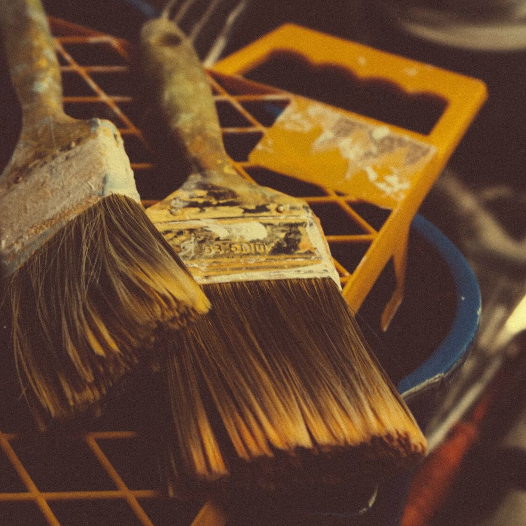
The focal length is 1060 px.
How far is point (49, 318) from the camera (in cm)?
40.4
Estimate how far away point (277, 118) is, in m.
0.540
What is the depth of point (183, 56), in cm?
53.1
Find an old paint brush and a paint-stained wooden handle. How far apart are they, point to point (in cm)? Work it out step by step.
Old paint brush: pixel (259, 321), depth ≈ 41.7 cm
Paint-stained wooden handle: pixel (182, 96), depth ≈ 51.0 cm
Offset across the image ≈ 10.9 cm
Depth offset = 51.0 - 41.7 = 9.3 cm
Straight-line distance = √(offset across the image² + depth offset²) = √(10.9² + 9.3²) = 14.3 cm
